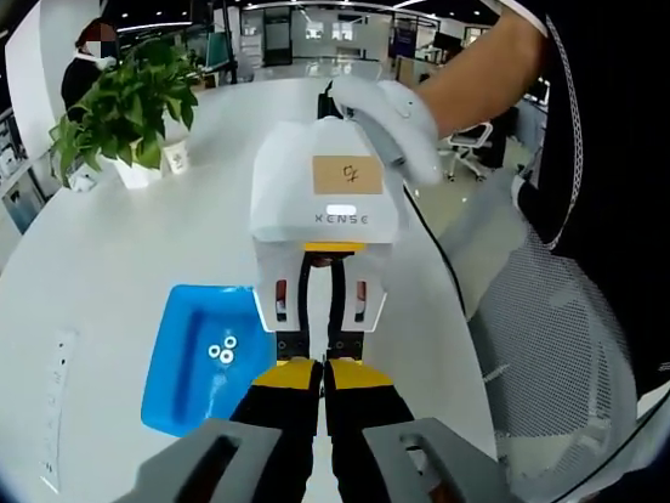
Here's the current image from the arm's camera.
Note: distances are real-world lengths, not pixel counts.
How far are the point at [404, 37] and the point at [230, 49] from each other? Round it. ~458 cm
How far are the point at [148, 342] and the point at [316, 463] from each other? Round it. ~25 cm
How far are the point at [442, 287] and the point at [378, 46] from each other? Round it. ~561 cm
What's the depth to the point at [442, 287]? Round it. ~34 cm
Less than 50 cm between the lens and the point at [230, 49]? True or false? false
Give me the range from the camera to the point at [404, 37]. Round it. ~377 cm
